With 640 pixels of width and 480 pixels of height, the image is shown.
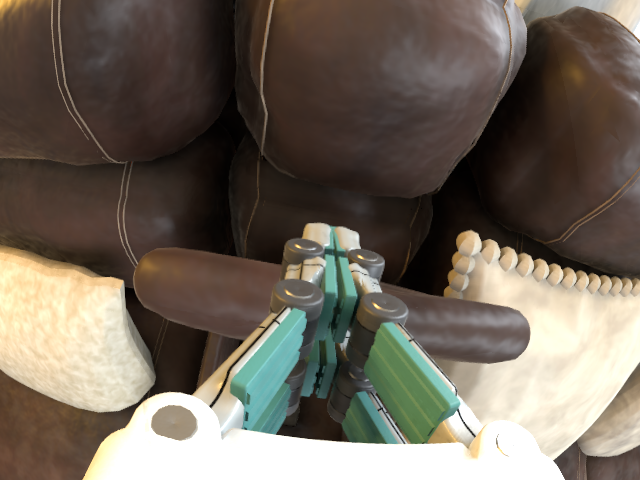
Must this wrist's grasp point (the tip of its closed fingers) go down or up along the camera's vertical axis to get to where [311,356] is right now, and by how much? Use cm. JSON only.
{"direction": "down", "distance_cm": 1.9}

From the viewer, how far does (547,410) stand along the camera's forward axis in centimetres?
33.3

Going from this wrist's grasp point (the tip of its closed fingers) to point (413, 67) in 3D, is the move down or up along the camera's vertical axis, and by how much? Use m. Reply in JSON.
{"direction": "up", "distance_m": 0.135}

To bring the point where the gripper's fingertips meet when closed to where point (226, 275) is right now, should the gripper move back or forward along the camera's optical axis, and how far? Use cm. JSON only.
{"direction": "forward", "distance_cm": 3.5}

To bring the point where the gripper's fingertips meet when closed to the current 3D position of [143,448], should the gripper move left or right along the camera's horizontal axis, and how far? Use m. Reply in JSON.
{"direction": "left", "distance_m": 0.027}

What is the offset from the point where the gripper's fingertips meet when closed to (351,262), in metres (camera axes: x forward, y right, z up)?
(-0.025, 0.010, 0.013)

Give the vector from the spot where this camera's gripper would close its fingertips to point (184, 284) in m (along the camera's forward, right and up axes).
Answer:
(0.029, -0.078, -0.004)

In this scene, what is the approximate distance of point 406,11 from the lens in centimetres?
17.6

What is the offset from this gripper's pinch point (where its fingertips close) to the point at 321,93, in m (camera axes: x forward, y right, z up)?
(0.077, 0.000, 0.127)

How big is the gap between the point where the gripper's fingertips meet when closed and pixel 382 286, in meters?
0.106

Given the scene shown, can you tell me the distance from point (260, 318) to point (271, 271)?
0.094 feet

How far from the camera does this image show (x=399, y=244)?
1.282 feet

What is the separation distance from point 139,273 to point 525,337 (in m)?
0.256

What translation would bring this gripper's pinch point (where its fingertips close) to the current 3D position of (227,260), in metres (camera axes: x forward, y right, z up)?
(0.044, -0.056, 0.009)

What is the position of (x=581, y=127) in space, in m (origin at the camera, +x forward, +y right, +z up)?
(0.222, 0.235, 0.101)

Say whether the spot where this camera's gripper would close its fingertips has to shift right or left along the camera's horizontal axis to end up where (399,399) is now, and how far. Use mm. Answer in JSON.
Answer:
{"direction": "right", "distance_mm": 19}

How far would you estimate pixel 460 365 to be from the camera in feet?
1.111

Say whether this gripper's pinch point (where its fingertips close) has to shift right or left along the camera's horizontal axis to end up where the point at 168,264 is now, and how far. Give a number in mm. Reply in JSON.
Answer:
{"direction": "left", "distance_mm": 89}

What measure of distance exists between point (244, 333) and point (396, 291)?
4.23 inches

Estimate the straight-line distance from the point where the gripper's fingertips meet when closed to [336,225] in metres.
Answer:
0.231
